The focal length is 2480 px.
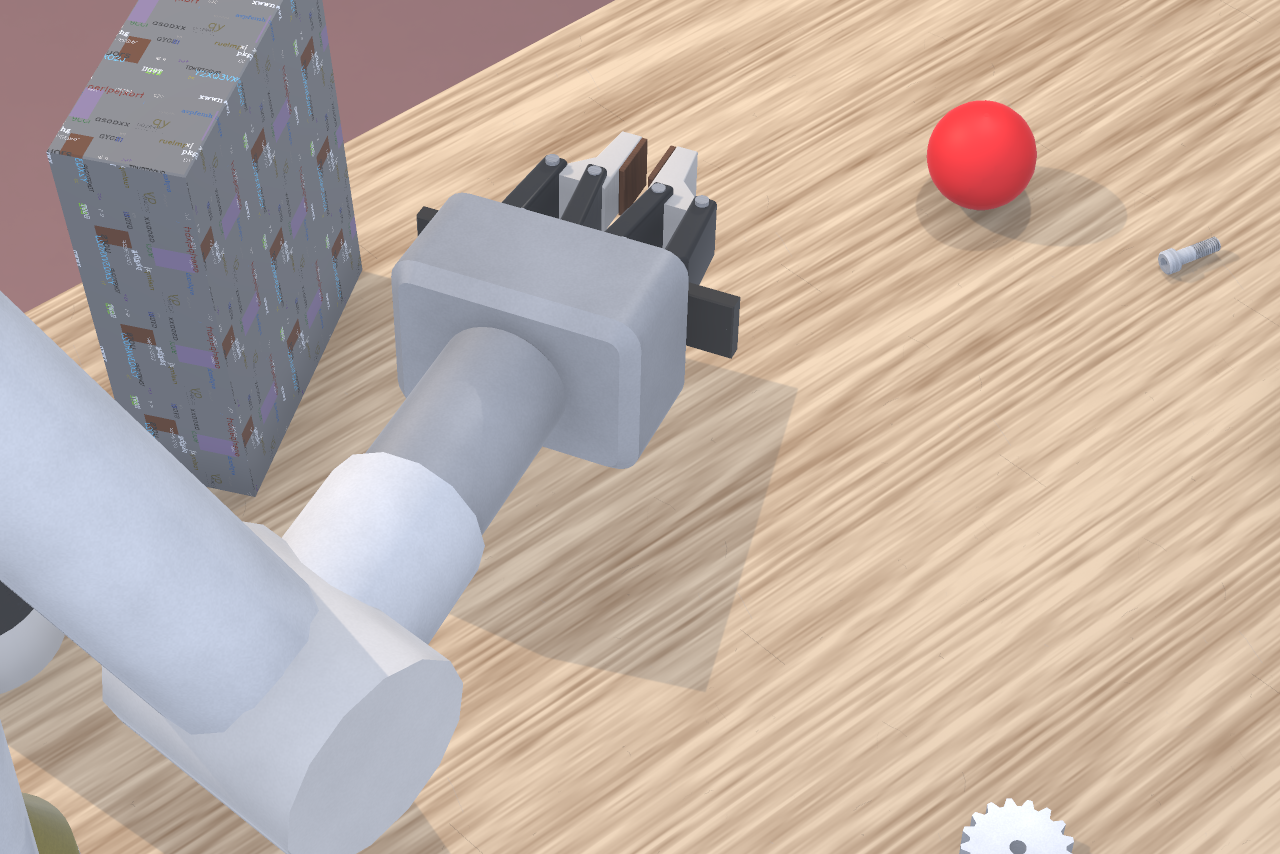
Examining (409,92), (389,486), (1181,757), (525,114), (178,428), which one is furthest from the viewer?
(409,92)

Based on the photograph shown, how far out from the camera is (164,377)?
3.725 feet

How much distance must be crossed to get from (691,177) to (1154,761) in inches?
16.32

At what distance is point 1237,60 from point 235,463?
1.975ft

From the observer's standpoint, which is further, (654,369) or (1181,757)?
(1181,757)

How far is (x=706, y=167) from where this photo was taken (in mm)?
1329

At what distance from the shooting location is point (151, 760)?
3.597ft

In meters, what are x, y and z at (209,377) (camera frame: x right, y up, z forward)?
(-0.195, 0.022, 1.126)

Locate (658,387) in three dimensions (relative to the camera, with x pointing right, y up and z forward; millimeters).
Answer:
(6, 12, 750)

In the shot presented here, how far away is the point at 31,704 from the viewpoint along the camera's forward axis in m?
1.116

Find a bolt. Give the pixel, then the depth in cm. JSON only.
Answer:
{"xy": [1186, 255], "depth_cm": 126.9}

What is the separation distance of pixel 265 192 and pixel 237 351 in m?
0.073

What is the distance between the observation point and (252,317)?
1137mm

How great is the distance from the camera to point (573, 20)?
2.634 metres

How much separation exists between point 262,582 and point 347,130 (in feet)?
6.432

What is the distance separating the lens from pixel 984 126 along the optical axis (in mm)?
1265

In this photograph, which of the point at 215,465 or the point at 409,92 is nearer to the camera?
the point at 215,465

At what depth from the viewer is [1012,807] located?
105.6cm
